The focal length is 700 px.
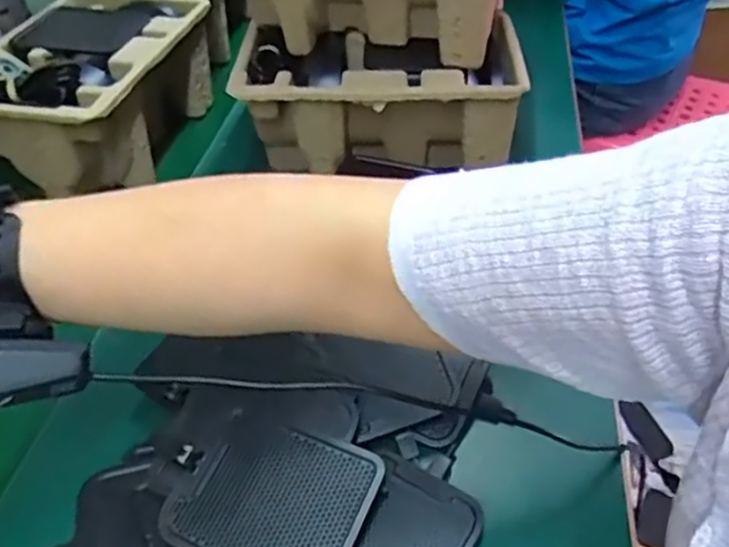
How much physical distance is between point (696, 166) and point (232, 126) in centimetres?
49.6

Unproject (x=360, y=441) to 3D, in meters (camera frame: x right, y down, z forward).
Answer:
(-0.001, 0.094, 0.405)

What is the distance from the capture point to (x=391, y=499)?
1.261ft

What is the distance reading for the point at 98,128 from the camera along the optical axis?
0.541 metres

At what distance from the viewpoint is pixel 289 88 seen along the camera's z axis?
0.516 m

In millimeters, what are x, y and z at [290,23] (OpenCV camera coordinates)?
(-57, -196, 542)

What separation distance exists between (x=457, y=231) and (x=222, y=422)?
0.652 feet

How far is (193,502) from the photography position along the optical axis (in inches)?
15.02

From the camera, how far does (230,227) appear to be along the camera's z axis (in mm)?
307

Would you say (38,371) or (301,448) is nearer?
(38,371)

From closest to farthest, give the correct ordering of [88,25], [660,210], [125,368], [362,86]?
[660,210] < [125,368] < [362,86] < [88,25]

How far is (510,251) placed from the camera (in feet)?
0.858

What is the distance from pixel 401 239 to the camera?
29.1 cm

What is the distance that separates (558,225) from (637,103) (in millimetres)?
839

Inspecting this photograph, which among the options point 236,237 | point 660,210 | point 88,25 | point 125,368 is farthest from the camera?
point 88,25

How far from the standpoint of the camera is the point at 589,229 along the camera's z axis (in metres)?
0.245

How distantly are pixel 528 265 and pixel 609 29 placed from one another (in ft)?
2.529

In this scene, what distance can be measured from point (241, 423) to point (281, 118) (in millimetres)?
257

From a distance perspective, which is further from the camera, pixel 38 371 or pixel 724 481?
pixel 38 371

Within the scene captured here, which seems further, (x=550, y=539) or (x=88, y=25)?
(x=88, y=25)

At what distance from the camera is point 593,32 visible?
916 millimetres

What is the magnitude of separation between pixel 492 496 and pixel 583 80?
72.2 cm

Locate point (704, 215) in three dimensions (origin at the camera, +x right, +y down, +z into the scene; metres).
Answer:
(0.109, -0.019, 0.216)
